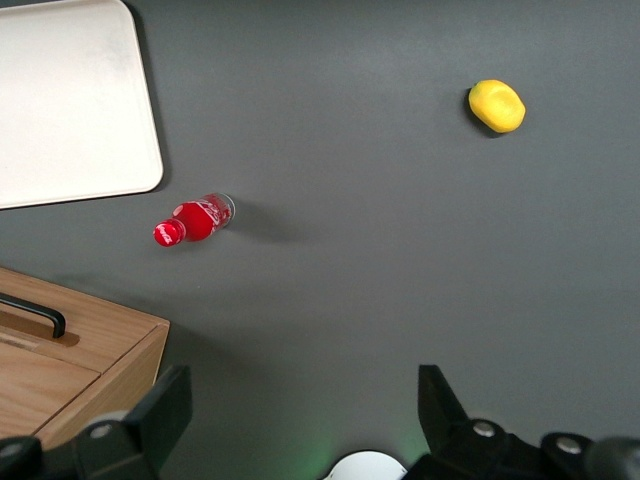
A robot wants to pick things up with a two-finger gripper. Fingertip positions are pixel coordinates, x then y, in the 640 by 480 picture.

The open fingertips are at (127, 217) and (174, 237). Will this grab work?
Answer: No

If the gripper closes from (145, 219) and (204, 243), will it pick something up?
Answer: Yes

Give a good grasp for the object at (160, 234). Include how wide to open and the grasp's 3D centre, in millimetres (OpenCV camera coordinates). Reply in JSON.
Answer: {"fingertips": [[165, 210], [186, 249]], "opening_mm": 49, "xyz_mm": [-170, -12, 439]}

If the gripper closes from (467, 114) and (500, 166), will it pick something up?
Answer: No

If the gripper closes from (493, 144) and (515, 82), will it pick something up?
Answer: Yes

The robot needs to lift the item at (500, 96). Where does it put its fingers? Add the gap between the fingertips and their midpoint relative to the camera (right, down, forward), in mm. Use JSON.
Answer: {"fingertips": [[492, 76], [495, 138]], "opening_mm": 85, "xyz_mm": [240, -188, 544]}

